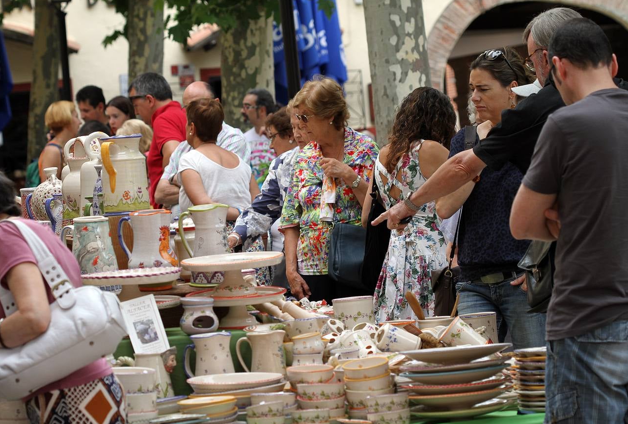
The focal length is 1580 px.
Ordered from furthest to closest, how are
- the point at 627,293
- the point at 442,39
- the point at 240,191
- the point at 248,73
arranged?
the point at 442,39
the point at 248,73
the point at 240,191
the point at 627,293

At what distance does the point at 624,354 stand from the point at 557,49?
882mm

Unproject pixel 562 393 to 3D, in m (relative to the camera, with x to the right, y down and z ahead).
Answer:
(0.69, 0.51, 4.40)

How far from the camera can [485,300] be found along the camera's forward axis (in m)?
6.78

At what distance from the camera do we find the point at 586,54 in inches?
175

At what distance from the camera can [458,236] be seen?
22.9 ft

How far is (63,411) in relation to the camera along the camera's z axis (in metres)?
4.59

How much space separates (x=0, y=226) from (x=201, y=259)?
1.24 m

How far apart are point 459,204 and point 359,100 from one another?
20.9 meters

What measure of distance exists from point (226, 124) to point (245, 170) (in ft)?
6.11

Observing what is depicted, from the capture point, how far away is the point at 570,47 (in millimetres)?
4442

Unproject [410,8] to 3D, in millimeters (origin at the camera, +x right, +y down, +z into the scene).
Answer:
(686, -1444, 11226)

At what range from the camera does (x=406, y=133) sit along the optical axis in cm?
768

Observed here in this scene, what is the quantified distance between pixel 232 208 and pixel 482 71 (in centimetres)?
326

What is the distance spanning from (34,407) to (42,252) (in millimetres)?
522

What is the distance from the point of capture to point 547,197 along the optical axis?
14.6 ft

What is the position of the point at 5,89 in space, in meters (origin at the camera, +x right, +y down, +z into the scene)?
(-3.91, -1.56, 20.11)

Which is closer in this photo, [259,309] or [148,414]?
[148,414]

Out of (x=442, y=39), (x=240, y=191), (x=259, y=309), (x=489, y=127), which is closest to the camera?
(x=259, y=309)

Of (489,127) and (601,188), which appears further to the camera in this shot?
(489,127)

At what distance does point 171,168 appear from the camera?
35.5 feet

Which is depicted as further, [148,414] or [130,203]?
[130,203]

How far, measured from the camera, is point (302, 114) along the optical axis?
848 cm
